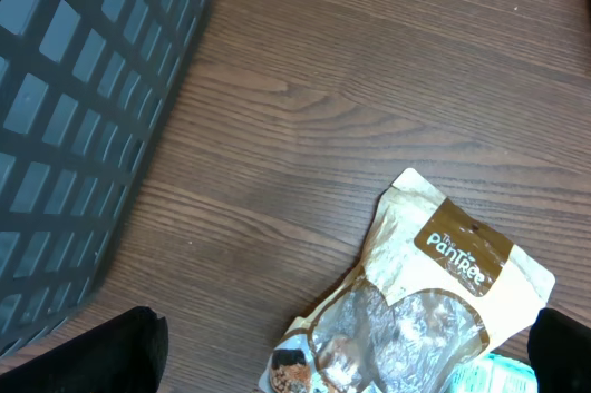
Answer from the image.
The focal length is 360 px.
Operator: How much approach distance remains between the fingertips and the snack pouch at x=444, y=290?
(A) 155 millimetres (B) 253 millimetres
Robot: (A) 155 millimetres
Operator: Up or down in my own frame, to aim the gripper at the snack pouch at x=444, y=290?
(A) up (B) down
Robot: (B) down
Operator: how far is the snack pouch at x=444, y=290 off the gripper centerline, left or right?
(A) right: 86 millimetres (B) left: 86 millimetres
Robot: (A) right: 86 millimetres
